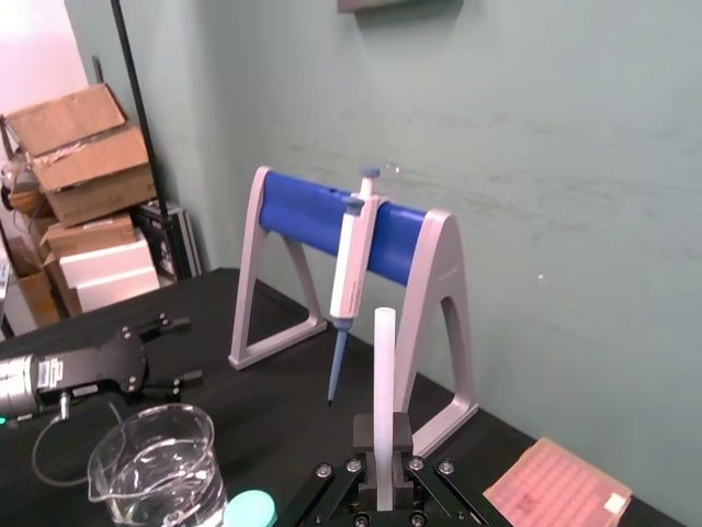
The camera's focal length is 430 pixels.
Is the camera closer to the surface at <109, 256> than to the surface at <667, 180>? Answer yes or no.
No.
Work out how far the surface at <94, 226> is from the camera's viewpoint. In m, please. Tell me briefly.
Roughly 1.61 m from the viewpoint.
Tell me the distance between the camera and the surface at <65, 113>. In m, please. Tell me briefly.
I'd estimate 1.50 m.
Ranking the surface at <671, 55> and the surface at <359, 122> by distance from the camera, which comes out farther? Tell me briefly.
the surface at <359, 122>
